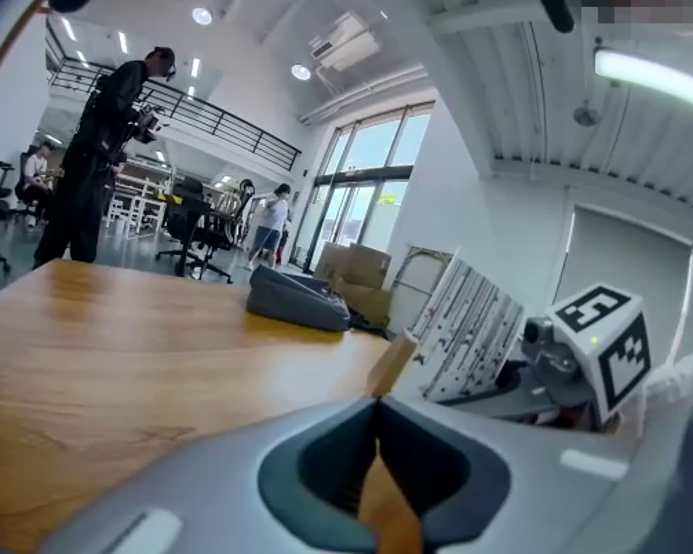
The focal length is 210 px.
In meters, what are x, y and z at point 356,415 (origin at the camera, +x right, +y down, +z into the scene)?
(0.003, 0.062, 0.081)

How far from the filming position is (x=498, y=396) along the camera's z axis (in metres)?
0.115

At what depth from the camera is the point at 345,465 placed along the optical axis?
7.0 cm

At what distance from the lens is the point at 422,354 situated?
149mm

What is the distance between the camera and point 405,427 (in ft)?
0.243

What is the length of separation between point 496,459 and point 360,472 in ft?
0.221

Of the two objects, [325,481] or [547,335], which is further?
[547,335]

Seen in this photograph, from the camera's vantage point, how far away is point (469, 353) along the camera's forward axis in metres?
0.152

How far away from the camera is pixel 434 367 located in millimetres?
149

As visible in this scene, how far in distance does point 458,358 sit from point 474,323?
0.111ft

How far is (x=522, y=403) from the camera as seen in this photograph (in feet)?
0.327

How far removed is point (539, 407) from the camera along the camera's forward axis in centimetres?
9.0

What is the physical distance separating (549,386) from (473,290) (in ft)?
0.327

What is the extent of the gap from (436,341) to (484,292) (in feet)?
0.201

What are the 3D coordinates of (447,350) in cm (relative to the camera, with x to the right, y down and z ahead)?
(8.2, 6.0, 15.1)

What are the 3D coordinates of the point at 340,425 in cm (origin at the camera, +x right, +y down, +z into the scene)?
(-0.4, 5.9, 7.2)

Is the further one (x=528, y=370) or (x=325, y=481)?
(x=528, y=370)

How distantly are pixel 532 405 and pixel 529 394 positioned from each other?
1.2 centimetres

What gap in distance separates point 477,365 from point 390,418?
0.386ft

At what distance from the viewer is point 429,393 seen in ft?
0.481
